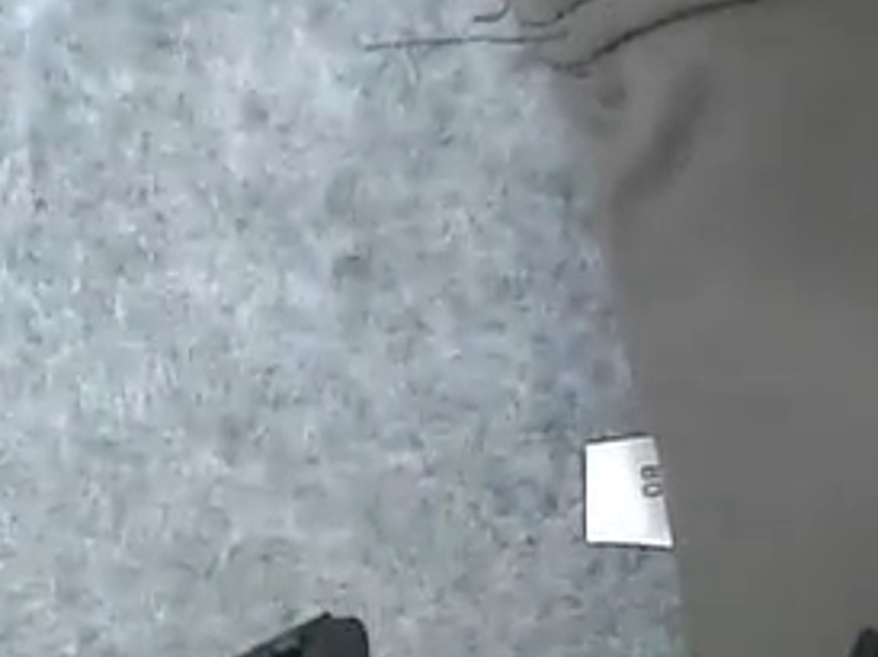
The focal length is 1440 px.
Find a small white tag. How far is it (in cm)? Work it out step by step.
Position in the image: (626, 491)
Opposite edges: (628, 437), (628, 546)
Size in the image = 546 − 437 = 109 px
Physical size ≈ 1.5 cm
Distance = focal length × physical size ÷ size in the image = 1440 × 1.5 ÷ 109 = 19.8 cm
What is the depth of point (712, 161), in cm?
17.3
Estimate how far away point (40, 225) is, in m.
0.204
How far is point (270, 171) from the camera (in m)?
0.199
